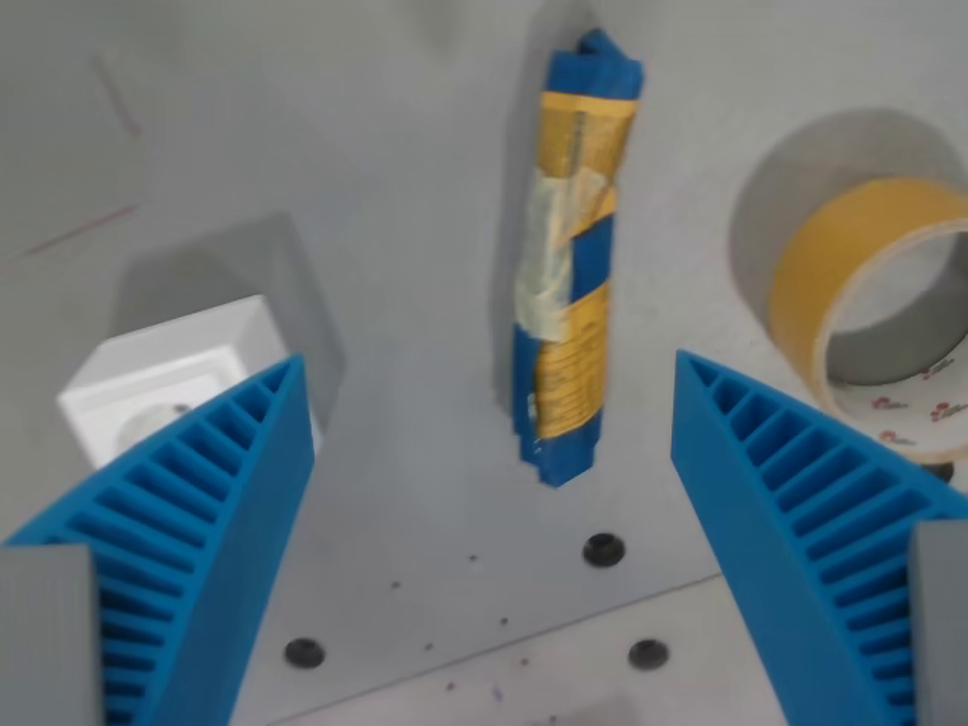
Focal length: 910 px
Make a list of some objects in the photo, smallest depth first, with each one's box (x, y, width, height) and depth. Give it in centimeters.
1. blue and yellow packet: [511, 30, 133, 457]; 27.7 cm
2. white box: [57, 296, 232, 173]; 30.2 cm
3. yellow tape roll: [768, 178, 200, 285]; 33.3 cm

